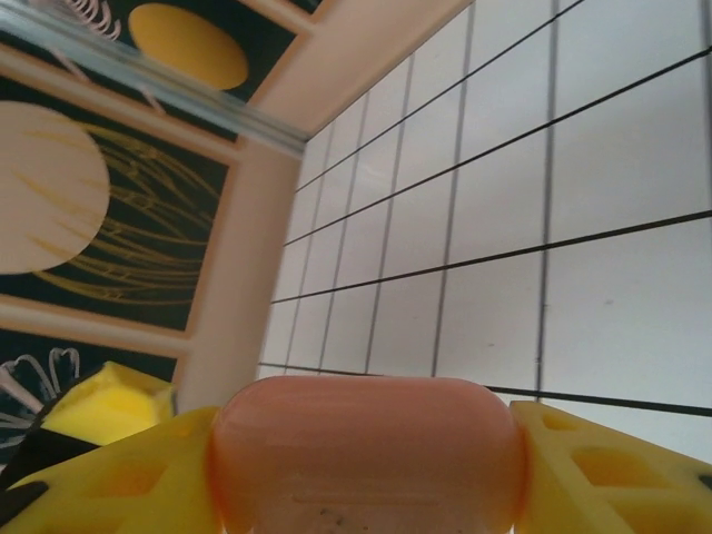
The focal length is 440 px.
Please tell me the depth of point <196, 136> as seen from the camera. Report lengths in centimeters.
approximately 77.3 centimeters
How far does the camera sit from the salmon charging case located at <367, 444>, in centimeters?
approximately 7.2 centimeters
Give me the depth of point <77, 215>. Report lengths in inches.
approximately 26.1 inches
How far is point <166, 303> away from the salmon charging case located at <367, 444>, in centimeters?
approximately 71.0 centimeters
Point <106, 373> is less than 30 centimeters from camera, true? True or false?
true
